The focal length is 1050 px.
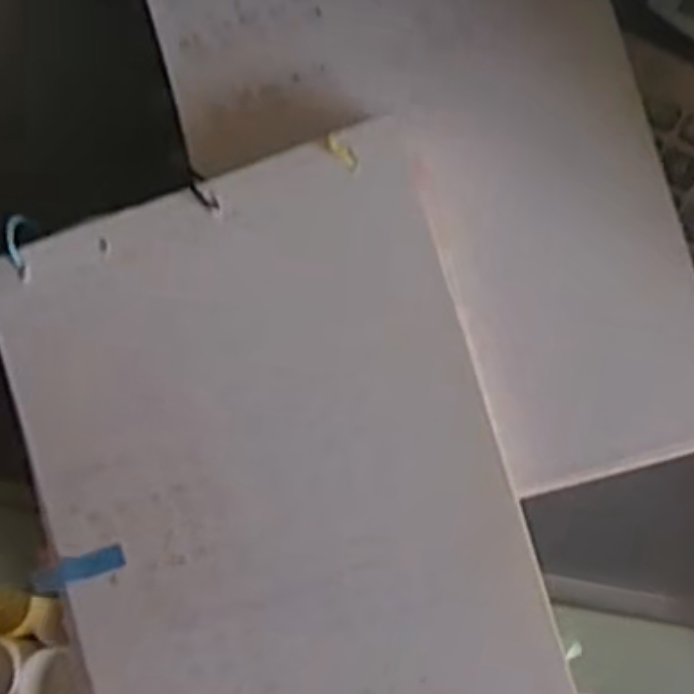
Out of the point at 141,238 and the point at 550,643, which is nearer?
the point at 550,643

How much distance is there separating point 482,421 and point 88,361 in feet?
0.587

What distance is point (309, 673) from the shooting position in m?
0.448

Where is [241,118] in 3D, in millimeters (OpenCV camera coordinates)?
(-47, -104, 510)

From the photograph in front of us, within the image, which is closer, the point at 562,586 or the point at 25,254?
the point at 562,586

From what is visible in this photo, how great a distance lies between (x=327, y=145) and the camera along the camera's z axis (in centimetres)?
46.8

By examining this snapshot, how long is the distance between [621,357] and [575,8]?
0.520 ft

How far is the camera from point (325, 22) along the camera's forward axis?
0.503 meters

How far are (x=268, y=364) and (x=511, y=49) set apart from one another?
0.177 metres

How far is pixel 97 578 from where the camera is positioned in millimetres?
473

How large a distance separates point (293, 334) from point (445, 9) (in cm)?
16.3

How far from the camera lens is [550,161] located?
0.455 metres

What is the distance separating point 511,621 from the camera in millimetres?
429

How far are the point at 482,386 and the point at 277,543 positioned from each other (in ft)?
0.366

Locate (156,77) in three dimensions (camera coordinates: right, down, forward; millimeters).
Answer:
(-89, -127, 532)

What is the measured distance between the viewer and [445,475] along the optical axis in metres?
0.445

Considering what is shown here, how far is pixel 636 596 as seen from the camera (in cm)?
45.0

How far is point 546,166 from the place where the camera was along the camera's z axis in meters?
0.454

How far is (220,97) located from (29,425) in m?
0.173

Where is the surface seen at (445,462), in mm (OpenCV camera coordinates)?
(42, 50, 446)
